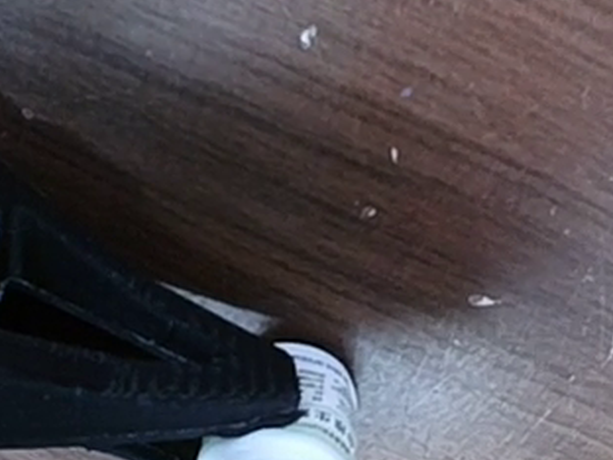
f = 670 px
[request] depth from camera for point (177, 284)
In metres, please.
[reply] 0.141 metres.
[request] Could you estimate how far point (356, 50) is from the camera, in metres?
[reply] 0.123 metres.
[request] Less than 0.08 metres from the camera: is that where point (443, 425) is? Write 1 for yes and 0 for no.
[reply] 0
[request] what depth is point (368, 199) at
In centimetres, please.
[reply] 13.1 centimetres.
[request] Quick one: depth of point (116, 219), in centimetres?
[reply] 13.8 centimetres.
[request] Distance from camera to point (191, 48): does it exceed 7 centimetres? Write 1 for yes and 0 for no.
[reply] 1
